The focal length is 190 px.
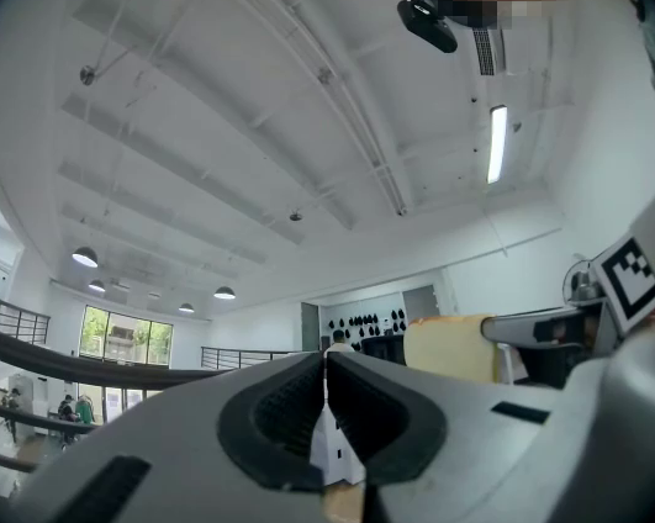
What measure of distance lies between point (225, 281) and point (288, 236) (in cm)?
309.0

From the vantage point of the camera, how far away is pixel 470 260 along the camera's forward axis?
9.395 ft

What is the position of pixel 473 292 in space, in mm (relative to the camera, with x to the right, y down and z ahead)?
(2502, 548, 2726)

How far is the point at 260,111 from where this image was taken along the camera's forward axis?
1.822 metres

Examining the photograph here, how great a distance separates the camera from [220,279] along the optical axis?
5.486 m

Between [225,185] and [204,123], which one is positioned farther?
[225,185]

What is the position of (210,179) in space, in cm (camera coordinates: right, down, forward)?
(-199.6, -140.4, 268.7)

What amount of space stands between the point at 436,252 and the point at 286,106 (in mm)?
3327

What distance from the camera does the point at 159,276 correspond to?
15.850 feet

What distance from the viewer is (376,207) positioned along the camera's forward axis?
369.5 cm

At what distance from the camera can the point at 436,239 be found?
10.670 ft

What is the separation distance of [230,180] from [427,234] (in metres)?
3.748

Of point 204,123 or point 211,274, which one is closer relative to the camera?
point 204,123

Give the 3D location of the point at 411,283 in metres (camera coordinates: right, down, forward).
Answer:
(2.162, 0.561, 4.560)

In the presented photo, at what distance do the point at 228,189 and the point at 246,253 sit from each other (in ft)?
6.808

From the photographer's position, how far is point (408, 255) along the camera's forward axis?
135.71 inches

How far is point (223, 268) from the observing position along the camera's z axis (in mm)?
5174

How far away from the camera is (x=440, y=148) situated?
2230 mm

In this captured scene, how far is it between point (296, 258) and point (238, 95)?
12.221 feet

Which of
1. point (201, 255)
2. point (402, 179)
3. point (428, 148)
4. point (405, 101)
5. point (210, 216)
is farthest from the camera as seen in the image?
point (201, 255)

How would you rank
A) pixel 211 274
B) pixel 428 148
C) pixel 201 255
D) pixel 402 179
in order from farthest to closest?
pixel 211 274 → pixel 201 255 → pixel 402 179 → pixel 428 148

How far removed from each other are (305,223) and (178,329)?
19.016 ft

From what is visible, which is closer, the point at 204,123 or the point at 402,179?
the point at 204,123
